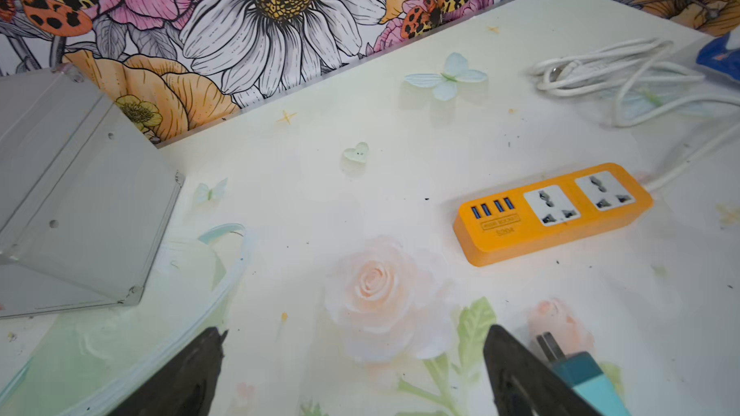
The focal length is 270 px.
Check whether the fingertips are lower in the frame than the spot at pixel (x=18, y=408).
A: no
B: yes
A
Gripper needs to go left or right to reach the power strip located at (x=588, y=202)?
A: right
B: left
A
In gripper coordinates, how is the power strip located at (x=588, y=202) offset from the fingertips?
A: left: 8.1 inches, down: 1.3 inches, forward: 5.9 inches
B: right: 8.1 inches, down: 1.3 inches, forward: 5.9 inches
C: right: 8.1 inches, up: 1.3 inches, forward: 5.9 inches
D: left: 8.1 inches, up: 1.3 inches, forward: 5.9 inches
B
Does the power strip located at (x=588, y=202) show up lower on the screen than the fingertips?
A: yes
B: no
B
